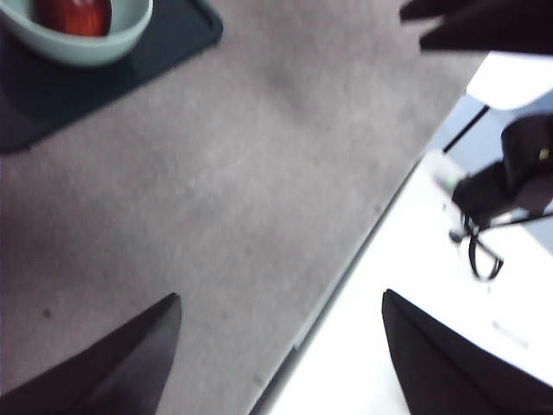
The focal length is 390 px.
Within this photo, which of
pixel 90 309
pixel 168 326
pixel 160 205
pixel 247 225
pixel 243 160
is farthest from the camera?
pixel 243 160

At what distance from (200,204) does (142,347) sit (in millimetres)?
257

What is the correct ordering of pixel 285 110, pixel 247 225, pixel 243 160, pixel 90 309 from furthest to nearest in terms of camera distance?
pixel 285 110 > pixel 243 160 > pixel 247 225 > pixel 90 309

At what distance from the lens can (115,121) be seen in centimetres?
34.1

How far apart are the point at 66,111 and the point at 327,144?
0.255m

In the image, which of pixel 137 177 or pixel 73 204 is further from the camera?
pixel 137 177

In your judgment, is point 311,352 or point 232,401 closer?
point 232,401

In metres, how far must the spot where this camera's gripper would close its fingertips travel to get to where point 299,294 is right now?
0.235

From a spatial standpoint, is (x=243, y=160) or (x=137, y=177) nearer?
(x=137, y=177)

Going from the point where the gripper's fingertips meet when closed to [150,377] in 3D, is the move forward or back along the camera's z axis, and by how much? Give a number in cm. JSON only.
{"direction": "back", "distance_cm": 2.3}

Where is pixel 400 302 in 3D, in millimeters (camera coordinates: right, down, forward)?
(33, 26, 110)

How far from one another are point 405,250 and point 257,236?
0.176 meters

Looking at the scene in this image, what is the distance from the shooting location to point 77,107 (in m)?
0.328

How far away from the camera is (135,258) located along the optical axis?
30.4 centimetres

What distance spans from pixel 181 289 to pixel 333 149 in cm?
23.2

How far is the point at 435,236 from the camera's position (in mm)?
460

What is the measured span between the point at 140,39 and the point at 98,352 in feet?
1.208

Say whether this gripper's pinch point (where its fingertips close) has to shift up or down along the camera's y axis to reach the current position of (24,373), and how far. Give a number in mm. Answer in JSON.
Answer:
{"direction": "down", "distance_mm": 75}

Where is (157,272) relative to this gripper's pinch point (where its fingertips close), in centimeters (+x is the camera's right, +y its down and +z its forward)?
(-9.9, 2.1, 18.4)

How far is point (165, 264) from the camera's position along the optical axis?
1.023 ft

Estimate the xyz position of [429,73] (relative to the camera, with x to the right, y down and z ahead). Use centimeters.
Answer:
(22.0, -20.2, 59.2)

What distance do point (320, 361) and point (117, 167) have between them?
9.31 inches

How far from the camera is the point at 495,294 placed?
0.467 metres

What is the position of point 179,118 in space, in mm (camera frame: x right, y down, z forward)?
(-98, -84, 370)

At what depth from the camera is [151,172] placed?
1.106ft

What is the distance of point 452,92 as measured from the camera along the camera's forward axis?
60.1cm

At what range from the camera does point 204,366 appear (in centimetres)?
29.6
